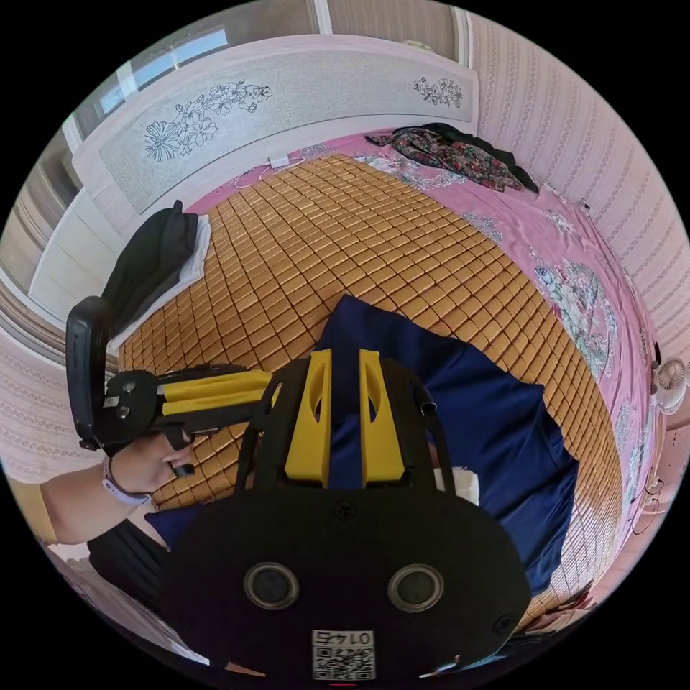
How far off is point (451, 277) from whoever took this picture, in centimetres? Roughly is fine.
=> 25
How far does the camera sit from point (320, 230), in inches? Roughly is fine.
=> 12
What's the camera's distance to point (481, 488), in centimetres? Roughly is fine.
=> 16
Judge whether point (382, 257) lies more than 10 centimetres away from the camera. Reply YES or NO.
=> YES.
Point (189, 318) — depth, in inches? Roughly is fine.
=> 10
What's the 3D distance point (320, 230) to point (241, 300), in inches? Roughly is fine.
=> 7
